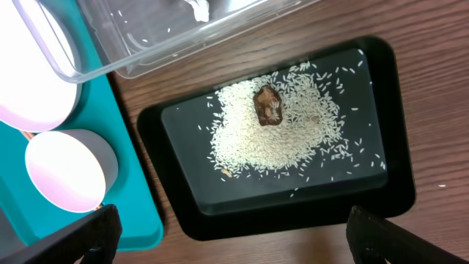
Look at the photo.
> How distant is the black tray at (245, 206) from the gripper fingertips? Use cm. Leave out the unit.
24.2
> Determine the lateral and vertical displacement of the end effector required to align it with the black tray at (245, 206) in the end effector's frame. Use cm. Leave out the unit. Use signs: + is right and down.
[1.6, 15.8]
